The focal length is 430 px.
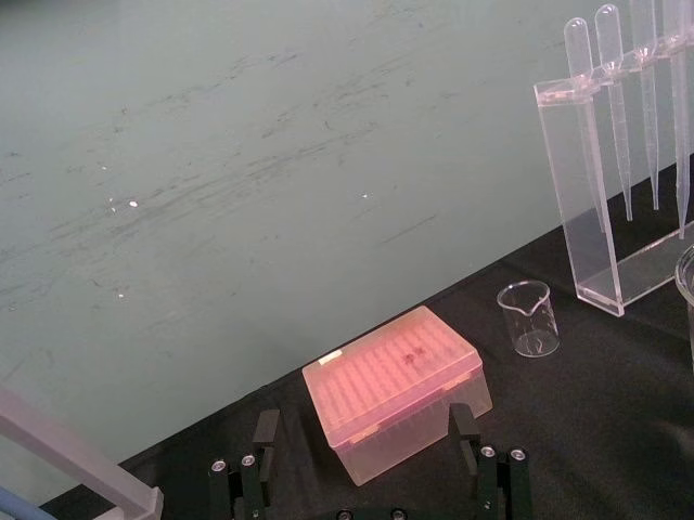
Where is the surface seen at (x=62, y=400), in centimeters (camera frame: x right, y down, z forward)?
(-42.6, 20.7, 62.9)

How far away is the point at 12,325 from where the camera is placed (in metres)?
0.576

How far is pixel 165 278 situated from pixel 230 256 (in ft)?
0.316

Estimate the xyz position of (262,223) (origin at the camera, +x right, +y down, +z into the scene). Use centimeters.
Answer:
(-12.9, -5.4, 63.4)

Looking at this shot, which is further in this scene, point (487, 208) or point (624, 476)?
point (487, 208)

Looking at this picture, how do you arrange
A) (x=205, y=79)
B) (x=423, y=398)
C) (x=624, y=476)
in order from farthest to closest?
1. (x=205, y=79)
2. (x=423, y=398)
3. (x=624, y=476)

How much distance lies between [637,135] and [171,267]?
0.771 m

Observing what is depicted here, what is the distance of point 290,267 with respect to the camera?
26.32 inches

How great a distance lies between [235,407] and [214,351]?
0.775 feet

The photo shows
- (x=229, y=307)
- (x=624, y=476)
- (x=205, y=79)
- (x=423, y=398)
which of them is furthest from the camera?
(x=229, y=307)

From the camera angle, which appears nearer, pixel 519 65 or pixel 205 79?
pixel 205 79

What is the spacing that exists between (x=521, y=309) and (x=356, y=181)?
393 millimetres

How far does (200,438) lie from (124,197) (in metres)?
0.330

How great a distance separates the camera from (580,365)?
301mm

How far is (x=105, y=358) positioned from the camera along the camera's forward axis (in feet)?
2.056

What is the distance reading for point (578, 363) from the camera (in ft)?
0.995

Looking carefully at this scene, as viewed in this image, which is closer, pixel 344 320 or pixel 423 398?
pixel 423 398

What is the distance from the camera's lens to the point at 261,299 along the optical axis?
2.199 feet

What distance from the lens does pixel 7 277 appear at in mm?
556

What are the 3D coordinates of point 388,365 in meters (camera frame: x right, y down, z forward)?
(0.028, 0.078, 0.318)

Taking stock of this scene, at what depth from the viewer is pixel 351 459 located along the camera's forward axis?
28.3cm

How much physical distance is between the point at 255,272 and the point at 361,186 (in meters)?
0.208

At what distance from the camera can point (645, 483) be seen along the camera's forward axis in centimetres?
21.8
